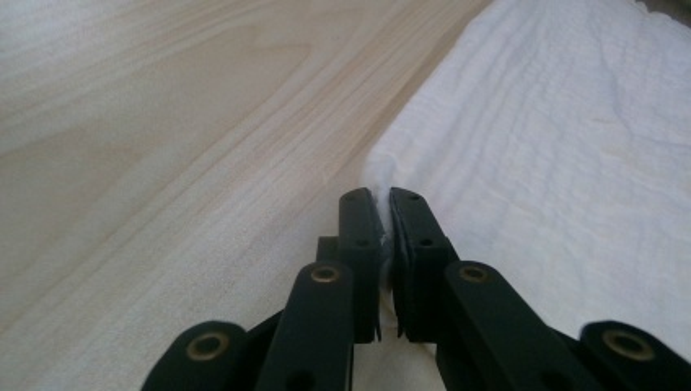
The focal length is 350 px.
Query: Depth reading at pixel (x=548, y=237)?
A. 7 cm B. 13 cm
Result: B. 13 cm
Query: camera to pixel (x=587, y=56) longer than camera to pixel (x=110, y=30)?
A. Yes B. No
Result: A. Yes
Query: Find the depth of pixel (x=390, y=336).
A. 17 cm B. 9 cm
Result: B. 9 cm
